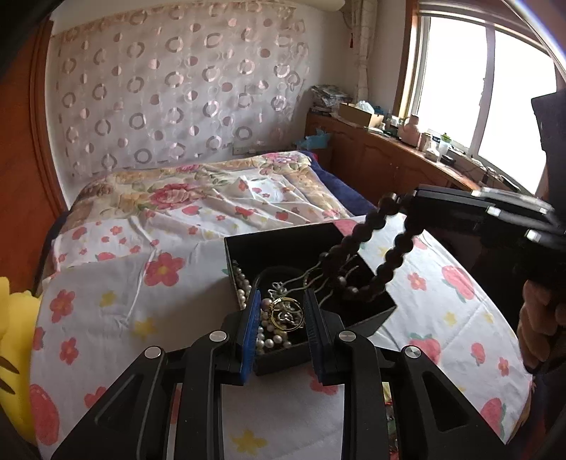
Now determine: the floral bedsheet seen at column 117, row 293 or the wooden cabinet seen at column 382, row 159, which is farther from the camera? Answer in JSON.
=> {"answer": "wooden cabinet"}
Tell me the distance from the camera to the point at column 182, row 118. [feet] Answer in JSON.
=> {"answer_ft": 5}
what is distance between the point at column 352, row 159 and the wooden cabinet seen at column 382, row 159
[feet] Answer in JSON.
=> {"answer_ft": 1}
I'd like the distance from the camera to the point at column 338, row 140. [feet] Answer in JSON.
=> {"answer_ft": 6}
From the camera, how far is the point at column 332, row 64 in feet? Answer in JSON.
=> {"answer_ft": 5}
